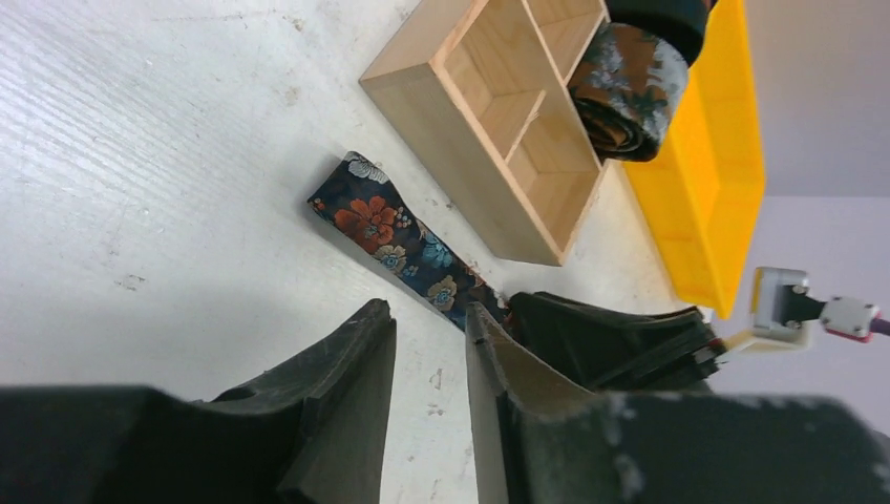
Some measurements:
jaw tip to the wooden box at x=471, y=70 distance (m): 0.194
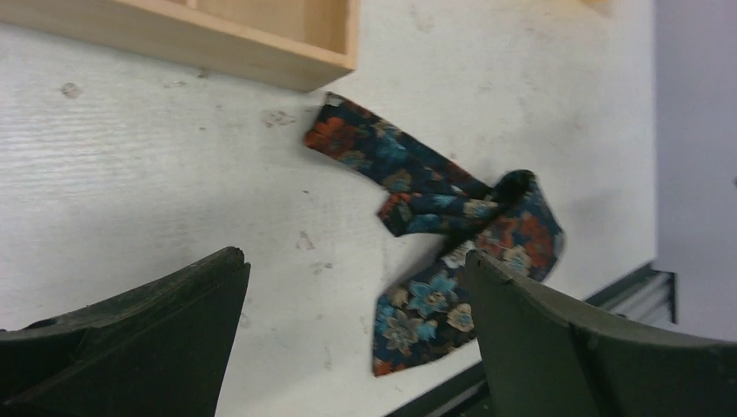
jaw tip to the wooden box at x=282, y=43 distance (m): 0.105
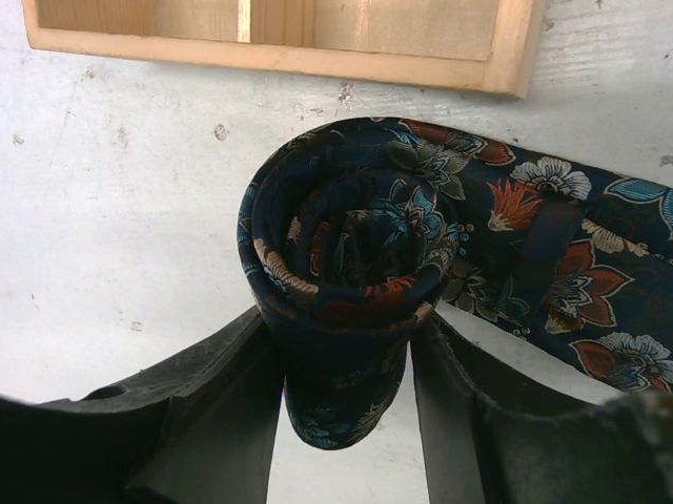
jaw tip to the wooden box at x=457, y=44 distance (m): 0.095
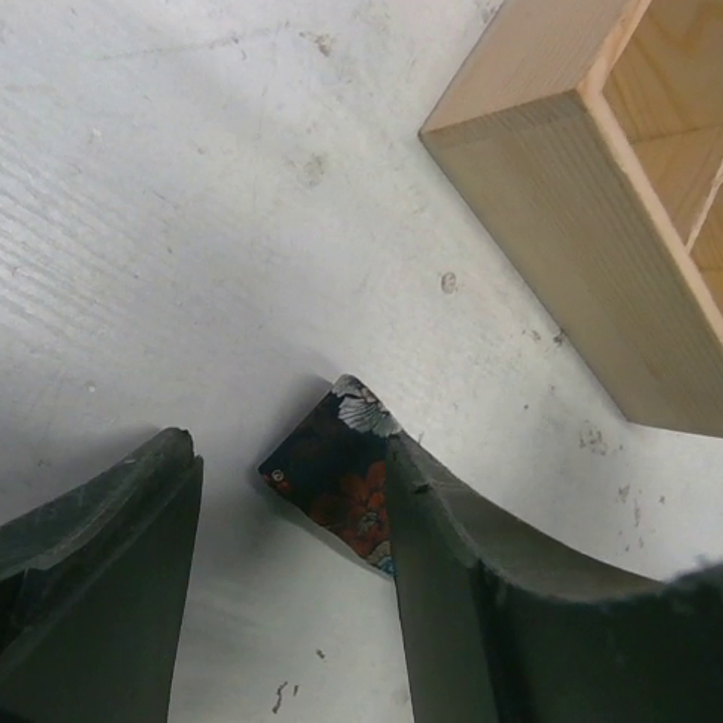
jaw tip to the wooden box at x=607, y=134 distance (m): 0.106
